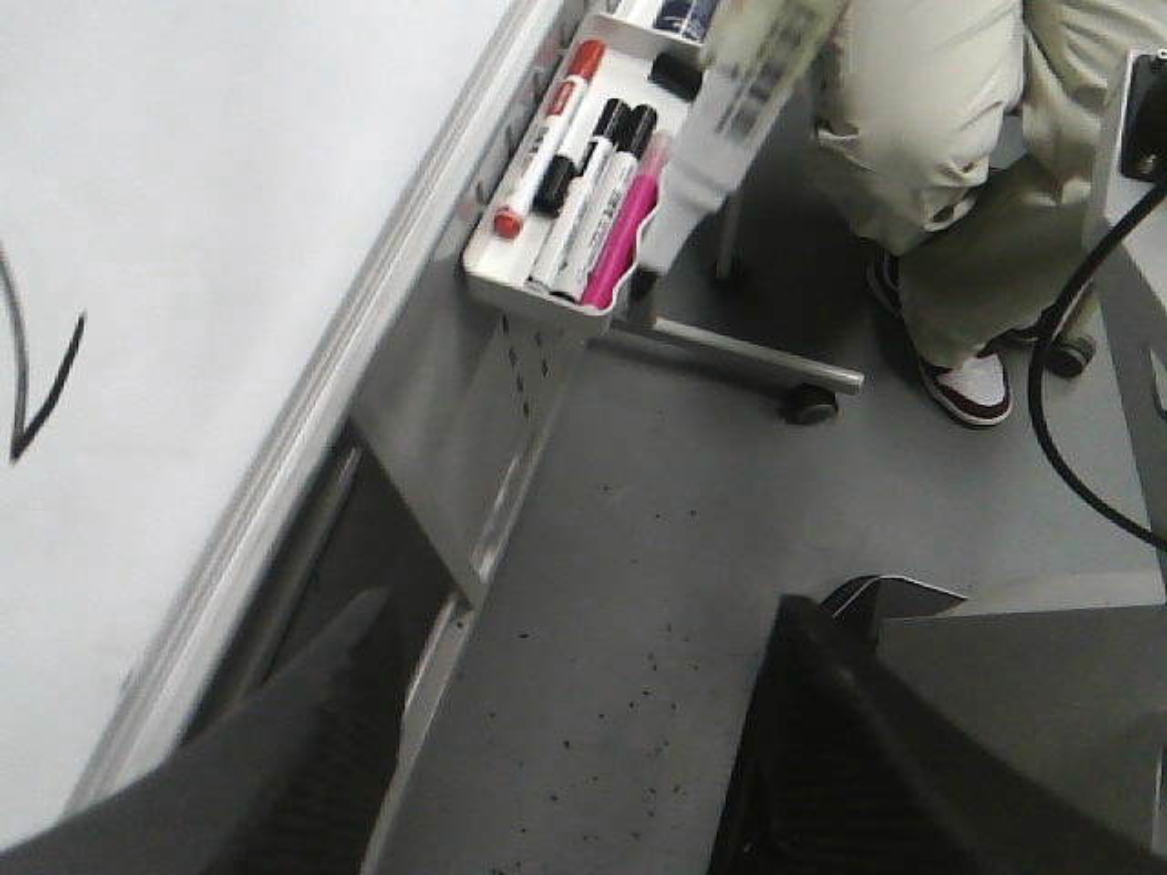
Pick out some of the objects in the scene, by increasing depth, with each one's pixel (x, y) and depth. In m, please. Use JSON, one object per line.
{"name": "pink marker", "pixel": [617, 257], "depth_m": 0.485}
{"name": "white tray", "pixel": [498, 268], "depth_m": 0.486}
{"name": "red marker", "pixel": [509, 219], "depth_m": 0.492}

